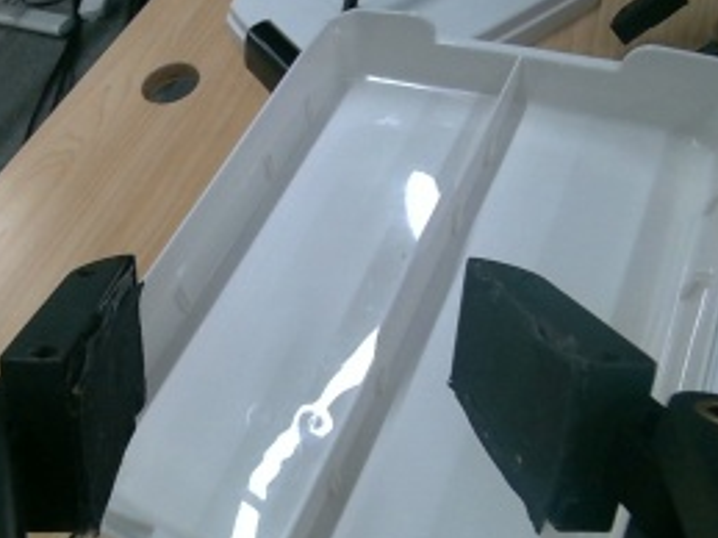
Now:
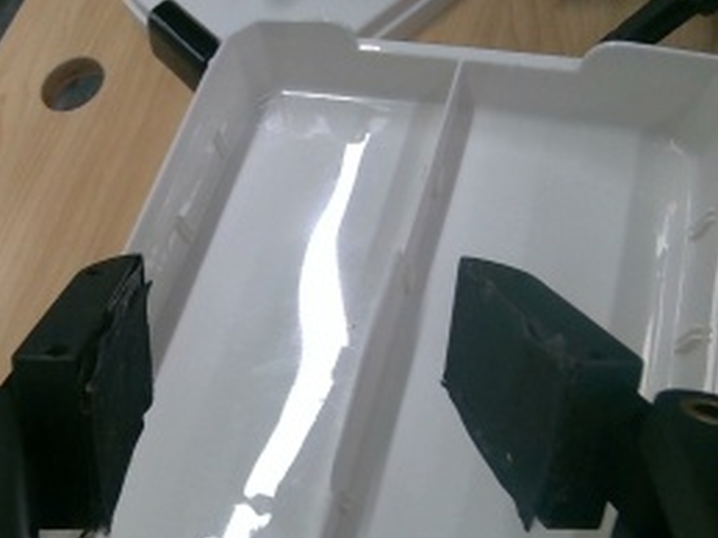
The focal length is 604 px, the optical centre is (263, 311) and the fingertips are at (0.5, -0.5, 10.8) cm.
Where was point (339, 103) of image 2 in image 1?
[412, 91]
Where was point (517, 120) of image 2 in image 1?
[563, 115]
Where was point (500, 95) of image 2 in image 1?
[551, 91]
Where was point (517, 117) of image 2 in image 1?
[563, 112]
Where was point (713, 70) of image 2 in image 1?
out of view
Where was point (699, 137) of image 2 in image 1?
[717, 136]
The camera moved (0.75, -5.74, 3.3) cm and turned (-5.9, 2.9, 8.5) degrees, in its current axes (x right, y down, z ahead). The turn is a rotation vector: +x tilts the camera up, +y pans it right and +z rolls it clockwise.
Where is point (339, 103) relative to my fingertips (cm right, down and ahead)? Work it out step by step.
Match in image 1: (412, 91)
Lens distortion: small
Without the rotation = (412, 91) rotated by (5.9, -2.9, -8.5) degrees = (346, 2)
Parallax in y = 2 - 103 = -101 px
Pixels from centre = 2 - 311 = -309 px
Depth = (focal length * move down - pixels from centre * move ahead) / parallax = (604 * (-5.74) - (-309) * 3.3) / (-101) = (-3466.96 - (-1019.7)) / (-101) = -2447.26 / (-101) = 24.2 cm
Right of the camera = (x - centre x) * depth / focal length = (339 - 263) * 24.2 / 604 = 3.0 cm
Down from the camera = (y - centre y) * depth / focal length = (103 - 311) * 24.2 / 604 = -8.3 cm
Offset = (right, down, depth) - fingertips = (3.0, -8.3, 24.2) - (0.5, -0.5, 10.8) = (2.5, -7.8, 13.4) cm
Would closing now pinch that exact spot? no
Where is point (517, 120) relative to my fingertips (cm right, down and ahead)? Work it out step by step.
Match in image 1: (563, 115)
Lens distortion: small
Without the rotation = (563, 115) rotated by (5.9, -2.9, -8.5) degrees = (501, 8)
Parallax in y = 8 - 120 = -112 px
Pixels from centre = 8 - 311 = -303 px
Depth = (focal length * move down - pixels from centre * move ahead) / parallax = (604 * (-5.74) - (-303) * 3.3) / (-112) = (-3466.96 - (-999.9)) / (-112) = -2467.06 / (-112) = 22.0 cm
Right of the camera = (x - centre x) * depth / focal length = (517 - 263) * 22.0 / 604 = 9.3 cm
Down from the camera = (y - centre y) * depth / focal length = (120 - 311) * 22.0 / 604 = -7.0 cm
Offset = (right, down, depth) - fingertips = (9.3, -7.0, 22.0) - (0.5, -0.5, 10.8) = (8.8, -6.5, 11.2) cm
Would closing now pinch that exact spot? no
